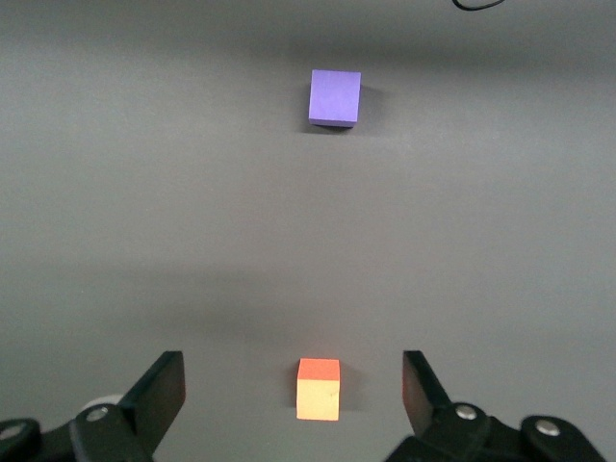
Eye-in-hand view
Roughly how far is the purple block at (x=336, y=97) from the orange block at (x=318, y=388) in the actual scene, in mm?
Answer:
393 mm
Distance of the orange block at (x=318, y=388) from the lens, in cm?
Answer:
52 cm
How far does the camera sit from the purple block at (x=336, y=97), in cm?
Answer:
46 cm
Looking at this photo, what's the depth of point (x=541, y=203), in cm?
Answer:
53 cm
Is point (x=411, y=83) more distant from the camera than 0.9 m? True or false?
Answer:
false
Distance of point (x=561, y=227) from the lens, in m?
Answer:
0.53 m
